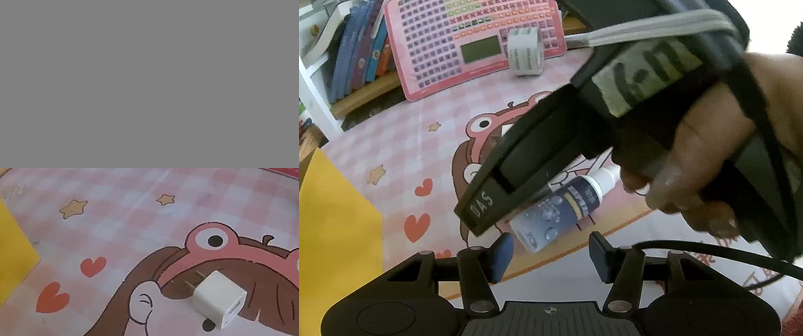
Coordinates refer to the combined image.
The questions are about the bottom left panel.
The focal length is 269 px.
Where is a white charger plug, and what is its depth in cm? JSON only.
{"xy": [219, 303], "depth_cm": 17.1}
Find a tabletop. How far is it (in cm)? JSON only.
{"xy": [130, 172], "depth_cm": 32.0}
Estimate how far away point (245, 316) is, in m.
0.19
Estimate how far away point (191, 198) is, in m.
0.27
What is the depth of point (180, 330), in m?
0.19
